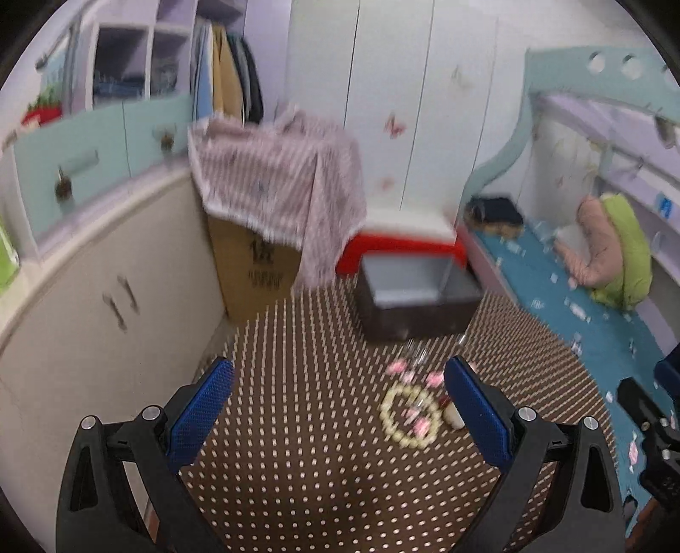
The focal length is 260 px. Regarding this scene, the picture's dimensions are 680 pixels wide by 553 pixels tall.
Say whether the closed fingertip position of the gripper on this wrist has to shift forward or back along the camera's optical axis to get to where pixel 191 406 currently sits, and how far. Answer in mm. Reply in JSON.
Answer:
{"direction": "back", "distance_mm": 59}

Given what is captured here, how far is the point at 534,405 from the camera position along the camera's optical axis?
0.782 feet

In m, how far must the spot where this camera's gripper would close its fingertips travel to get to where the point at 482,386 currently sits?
0.07

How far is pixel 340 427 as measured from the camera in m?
0.23

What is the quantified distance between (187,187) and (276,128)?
63.9 cm

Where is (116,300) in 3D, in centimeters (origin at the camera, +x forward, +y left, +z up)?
(47.5, 56.0, -3.8)

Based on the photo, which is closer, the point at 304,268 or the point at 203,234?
the point at 304,268

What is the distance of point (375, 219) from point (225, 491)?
1364 mm

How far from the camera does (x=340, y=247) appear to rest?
1097 mm

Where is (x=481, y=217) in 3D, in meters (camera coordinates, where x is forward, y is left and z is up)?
(1.254, -0.764, 0.372)

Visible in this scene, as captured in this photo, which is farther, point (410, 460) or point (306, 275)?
point (306, 275)

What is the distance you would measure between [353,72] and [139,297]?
4.671 feet

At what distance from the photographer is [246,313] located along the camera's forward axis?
1.16 meters

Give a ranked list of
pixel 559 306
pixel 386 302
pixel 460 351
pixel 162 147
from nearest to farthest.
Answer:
1. pixel 386 302
2. pixel 460 351
3. pixel 162 147
4. pixel 559 306

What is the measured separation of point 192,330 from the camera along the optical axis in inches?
34.66

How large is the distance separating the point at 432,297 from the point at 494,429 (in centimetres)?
22.9

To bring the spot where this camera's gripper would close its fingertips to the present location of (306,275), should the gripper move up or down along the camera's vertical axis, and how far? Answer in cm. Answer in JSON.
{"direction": "up", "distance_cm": 6.4}

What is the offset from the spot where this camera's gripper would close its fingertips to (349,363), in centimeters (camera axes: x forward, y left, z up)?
(16.0, -0.9, -5.3)

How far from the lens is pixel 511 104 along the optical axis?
1036 millimetres

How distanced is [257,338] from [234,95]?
1.07 metres

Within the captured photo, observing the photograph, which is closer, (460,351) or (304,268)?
(460,351)

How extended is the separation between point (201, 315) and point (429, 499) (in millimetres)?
1009

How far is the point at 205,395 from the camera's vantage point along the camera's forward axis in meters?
0.08

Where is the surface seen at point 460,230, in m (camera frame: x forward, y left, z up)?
(1.507, -0.743, 0.343)

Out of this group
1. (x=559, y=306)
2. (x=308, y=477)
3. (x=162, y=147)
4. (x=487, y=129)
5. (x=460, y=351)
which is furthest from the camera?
(x=487, y=129)

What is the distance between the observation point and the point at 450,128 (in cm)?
121.6

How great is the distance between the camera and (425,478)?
18.5 centimetres
